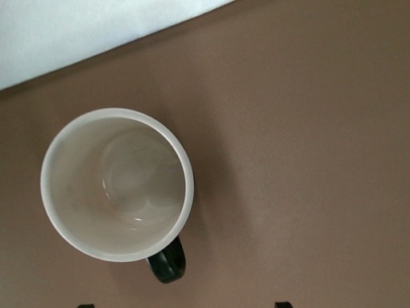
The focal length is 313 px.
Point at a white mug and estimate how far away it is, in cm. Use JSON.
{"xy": [116, 184], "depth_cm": 27.7}
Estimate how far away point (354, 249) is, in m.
0.281
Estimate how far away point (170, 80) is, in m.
0.266
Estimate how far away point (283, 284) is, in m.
0.285
